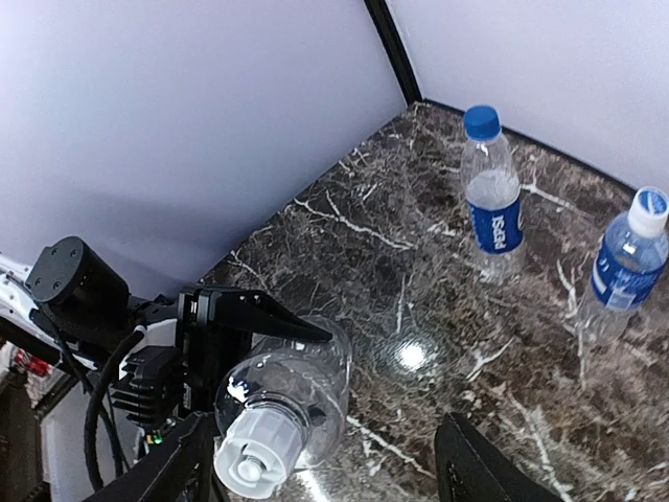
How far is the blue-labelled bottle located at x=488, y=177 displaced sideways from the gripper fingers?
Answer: Right: 5.7 in
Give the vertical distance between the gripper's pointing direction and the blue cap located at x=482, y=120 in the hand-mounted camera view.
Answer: Up: 2.8 in
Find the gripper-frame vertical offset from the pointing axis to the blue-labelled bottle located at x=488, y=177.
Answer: Up: 0.9 in
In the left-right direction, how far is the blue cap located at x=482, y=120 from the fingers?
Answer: Right: 5.0 in
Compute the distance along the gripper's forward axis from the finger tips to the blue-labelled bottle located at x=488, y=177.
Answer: 9.0 in
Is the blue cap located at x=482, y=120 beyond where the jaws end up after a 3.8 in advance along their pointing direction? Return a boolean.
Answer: True
